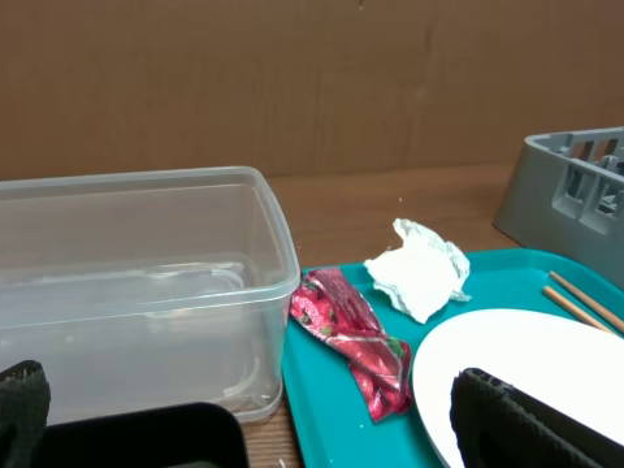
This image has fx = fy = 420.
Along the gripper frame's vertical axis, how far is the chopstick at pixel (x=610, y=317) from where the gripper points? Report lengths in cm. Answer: down 13.9 centimeters
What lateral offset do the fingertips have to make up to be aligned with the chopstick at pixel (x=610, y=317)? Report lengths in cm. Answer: right 29.3 centimeters
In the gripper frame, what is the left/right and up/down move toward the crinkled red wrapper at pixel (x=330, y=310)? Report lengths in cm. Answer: right 6.3 centimeters; down 13.0 centimeters
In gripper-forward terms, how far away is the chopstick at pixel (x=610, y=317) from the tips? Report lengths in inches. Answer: 8.1 inches
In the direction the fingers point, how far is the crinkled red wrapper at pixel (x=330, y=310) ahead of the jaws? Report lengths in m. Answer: 0.206 meters
